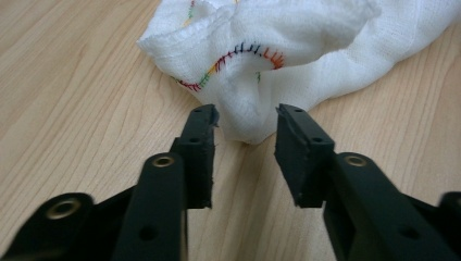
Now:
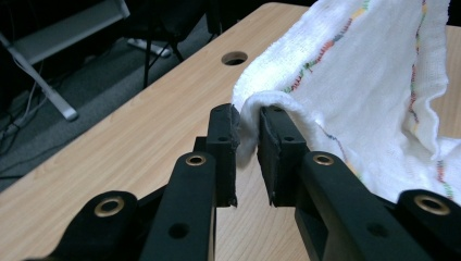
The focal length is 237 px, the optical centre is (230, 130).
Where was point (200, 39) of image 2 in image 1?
out of view
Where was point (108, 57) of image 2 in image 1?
out of view
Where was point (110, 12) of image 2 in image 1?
out of view
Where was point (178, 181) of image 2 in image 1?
on the gripper
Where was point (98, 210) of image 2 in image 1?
on the gripper
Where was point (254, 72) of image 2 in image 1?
moved
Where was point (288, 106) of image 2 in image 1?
moved
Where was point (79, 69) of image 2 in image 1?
out of view
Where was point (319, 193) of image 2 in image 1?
on the gripper
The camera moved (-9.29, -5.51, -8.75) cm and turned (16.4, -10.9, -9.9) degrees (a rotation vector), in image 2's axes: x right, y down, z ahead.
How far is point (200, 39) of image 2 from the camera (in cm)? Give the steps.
In image 1: out of view, so can't triangulate
Depth ≈ 180.8 cm
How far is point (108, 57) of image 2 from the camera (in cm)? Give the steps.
In image 1: out of view, so can't triangulate
Depth ≈ 195.7 cm
